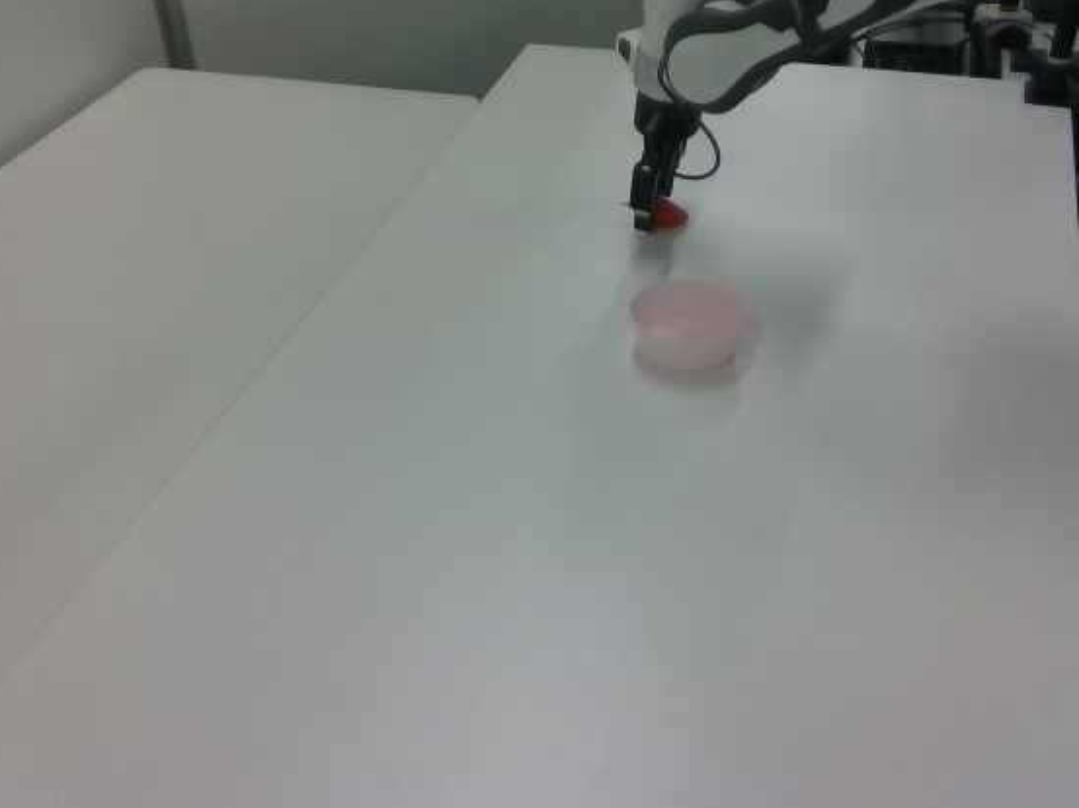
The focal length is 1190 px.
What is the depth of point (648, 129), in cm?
132.5
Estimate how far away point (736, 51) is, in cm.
110.1
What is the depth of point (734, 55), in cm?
110.4
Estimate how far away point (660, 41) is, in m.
1.245
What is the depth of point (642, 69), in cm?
128.0
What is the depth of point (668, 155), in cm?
135.3
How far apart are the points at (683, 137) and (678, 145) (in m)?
0.050
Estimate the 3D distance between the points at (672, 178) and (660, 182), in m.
0.083
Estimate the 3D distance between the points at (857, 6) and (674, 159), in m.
0.350
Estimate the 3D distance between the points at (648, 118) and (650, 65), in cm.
6.8
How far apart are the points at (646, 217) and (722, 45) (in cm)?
31.0
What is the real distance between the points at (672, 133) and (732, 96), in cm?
18.5
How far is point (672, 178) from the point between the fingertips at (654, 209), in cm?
4.4
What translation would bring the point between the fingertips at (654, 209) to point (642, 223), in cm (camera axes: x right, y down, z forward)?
-2.0, 2.1, -3.8
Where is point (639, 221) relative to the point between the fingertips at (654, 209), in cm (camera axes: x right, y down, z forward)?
-2.5, 1.9, -4.0
